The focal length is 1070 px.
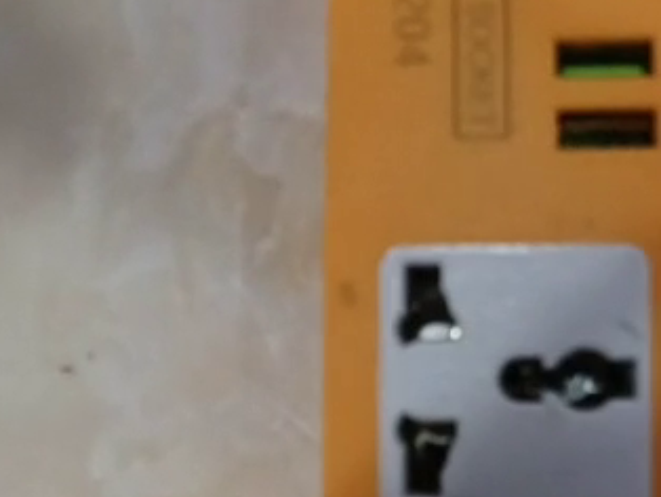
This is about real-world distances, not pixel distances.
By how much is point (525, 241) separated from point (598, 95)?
21mm

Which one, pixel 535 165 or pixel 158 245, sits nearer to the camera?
pixel 535 165

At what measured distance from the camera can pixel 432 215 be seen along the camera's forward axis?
0.13 meters

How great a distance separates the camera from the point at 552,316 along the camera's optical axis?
12.9cm

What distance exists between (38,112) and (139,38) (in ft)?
0.07

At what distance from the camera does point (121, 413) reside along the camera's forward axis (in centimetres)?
17.1

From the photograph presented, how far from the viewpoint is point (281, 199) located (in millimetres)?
171

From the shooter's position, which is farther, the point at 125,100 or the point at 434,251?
the point at 125,100

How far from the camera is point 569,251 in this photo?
0.13 meters

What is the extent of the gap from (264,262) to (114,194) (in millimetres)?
28

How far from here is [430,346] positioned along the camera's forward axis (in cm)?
13.2

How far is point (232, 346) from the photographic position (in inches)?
6.65

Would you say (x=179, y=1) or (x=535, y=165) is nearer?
(x=535, y=165)

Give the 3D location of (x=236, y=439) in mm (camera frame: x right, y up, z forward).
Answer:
(-15, -30, 167)

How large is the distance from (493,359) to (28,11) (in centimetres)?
10.5

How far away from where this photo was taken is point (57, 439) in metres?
0.17

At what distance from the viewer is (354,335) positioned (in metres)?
0.13

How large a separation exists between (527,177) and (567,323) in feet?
0.06

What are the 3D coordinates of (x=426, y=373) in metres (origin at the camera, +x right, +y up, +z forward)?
(0.012, -0.015, 0.131)

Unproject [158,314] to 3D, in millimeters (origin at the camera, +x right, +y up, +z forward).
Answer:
(-27, -11, 172)
